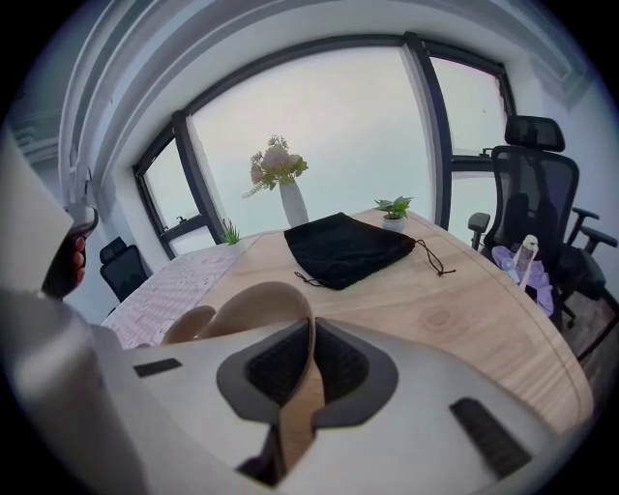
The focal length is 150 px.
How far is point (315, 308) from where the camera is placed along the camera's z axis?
0.713 ft

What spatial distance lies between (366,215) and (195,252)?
92.9 cm

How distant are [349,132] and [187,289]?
1.076 m

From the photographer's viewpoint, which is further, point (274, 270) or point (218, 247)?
point (218, 247)

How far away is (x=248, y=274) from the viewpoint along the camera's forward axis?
1.200ft

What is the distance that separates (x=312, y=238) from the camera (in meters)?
0.442

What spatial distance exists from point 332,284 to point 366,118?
965mm

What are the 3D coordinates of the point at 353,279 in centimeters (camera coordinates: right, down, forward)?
(6.7, 5.6, 23.9)

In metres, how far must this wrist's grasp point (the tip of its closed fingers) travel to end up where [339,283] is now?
0.138

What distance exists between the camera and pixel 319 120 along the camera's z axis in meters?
0.703

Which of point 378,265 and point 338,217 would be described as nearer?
point 378,265

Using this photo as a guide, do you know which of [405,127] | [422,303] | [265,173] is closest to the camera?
[422,303]

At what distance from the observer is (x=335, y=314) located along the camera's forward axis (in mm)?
197

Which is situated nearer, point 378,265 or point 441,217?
point 378,265

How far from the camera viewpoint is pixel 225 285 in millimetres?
340

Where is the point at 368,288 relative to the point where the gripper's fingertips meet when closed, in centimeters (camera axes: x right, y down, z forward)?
(9.6, 1.4, 11.6)

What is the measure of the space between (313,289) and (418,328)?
17.3 centimetres

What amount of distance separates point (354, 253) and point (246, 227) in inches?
40.91

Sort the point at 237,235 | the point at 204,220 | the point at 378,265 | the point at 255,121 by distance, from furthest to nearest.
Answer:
the point at 204,220
the point at 255,121
the point at 237,235
the point at 378,265

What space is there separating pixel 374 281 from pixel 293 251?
236mm

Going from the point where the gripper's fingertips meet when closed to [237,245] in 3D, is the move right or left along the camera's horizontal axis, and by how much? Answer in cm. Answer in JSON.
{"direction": "left", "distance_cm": 26.1}

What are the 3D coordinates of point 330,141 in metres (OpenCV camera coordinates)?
(0.100, -0.632, 0.760)

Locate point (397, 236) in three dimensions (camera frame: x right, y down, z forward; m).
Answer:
(0.187, -0.024, 0.297)

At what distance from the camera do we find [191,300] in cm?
31.1

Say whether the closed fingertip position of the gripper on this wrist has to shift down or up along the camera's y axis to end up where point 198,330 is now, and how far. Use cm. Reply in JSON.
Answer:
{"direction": "down", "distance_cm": 8.4}

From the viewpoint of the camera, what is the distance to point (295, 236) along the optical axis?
0.473 m

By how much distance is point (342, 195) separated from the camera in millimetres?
906
